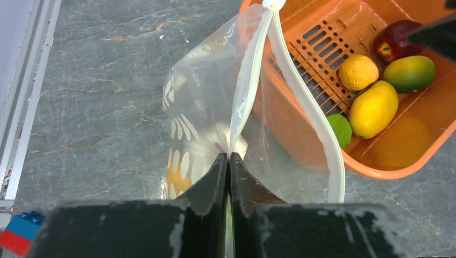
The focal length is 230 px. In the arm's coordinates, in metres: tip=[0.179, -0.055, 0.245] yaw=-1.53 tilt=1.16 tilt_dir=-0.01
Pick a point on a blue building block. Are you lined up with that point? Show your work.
Blue building block: pixel (24, 225)
Where the gripper would land if it went straight down: (228, 158)
Offset right in the image ≈ -0.246 m
Offset up in the image ≈ -0.062 m
Image right, in the arm's axes = (cos(yaw), sin(yaw)) = (cos(-1.53), sin(-1.53)) = (0.041, -0.999)
Image up, in the arm's axes = (-sin(yaw), cos(yaw)) = (0.999, 0.041)
Move = offset right * image right + offset up * image up = -0.246 * (0.041, -0.999) + (-0.062) * (0.999, 0.041) = (-0.072, 0.243) m
Goal = tip + move = (0.179, -0.055) + (-0.072, 0.243) = (0.107, 0.188) m
Distance to move = sqrt((-0.072)^2 + 0.243^2) = 0.253 m
Lined up (within 0.02 m)? 0.253 >= 0.02, so no
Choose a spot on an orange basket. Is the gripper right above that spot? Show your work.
Orange basket: pixel (331, 28)
Where the gripper would land if it went straight down: (228, 158)
Offset right in the image ≈ 0.233 m
Offset up in the image ≈ 0.297 m
Image right, in the arm's axes = (cos(yaw), sin(yaw)) = (cos(-1.53), sin(-1.53)) = (0.041, -0.999)
Image up, in the arm's axes = (-sin(yaw), cos(yaw)) = (0.999, 0.041)
Move = offset right * image right + offset up * image up = 0.233 * (0.041, -0.999) + 0.297 * (0.999, 0.041) = (0.306, -0.221) m
Goal = tip + move = (0.179, -0.055) + (0.306, -0.221) = (0.485, -0.276) m
Distance to move = sqrt(0.306^2 + (-0.221)^2) = 0.377 m
Lined up (within 0.02 m)? 0.377 >= 0.02, so no
